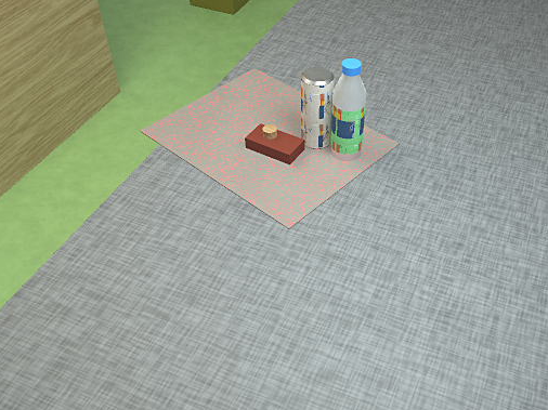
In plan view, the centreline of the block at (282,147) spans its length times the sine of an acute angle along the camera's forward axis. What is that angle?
33°
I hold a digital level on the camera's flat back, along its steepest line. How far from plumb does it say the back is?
43°
